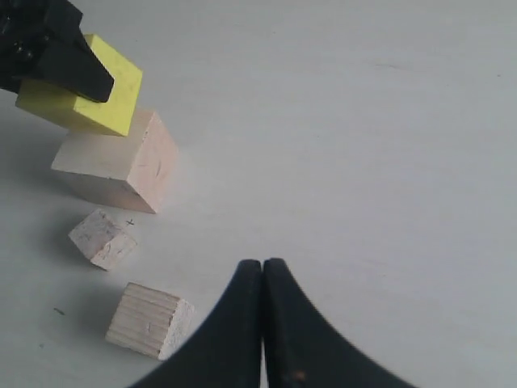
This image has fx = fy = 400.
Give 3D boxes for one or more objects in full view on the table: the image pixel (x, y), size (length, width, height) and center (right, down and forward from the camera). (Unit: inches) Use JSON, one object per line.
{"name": "wooden block", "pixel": [103, 242], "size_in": [1.6, 1.6, 1.6], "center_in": [-5.9, 1.9, 15.7]}

